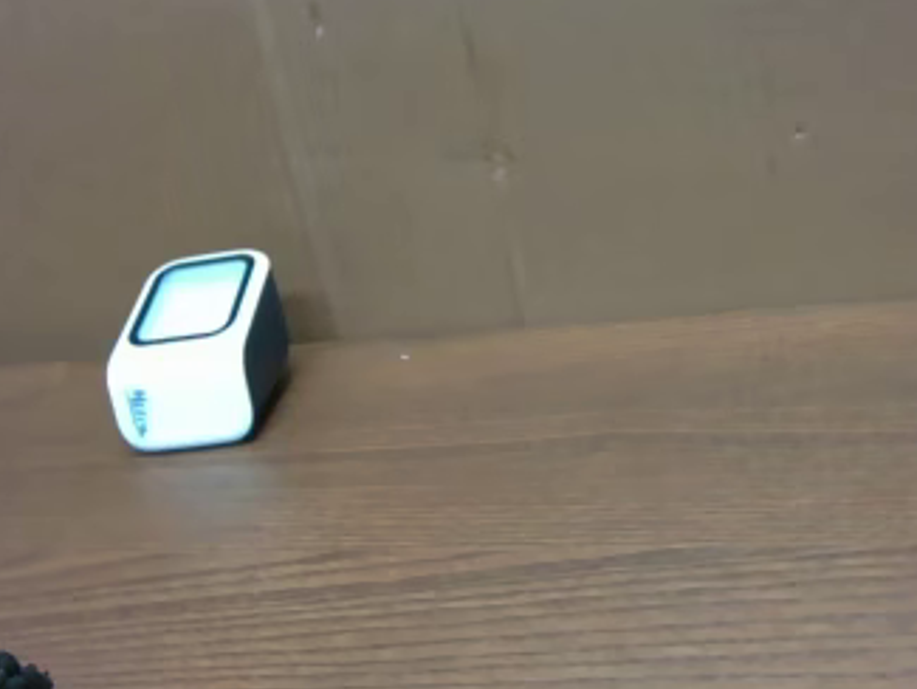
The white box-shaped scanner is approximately 4.4 inches in width.
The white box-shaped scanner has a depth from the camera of 21.6 inches.
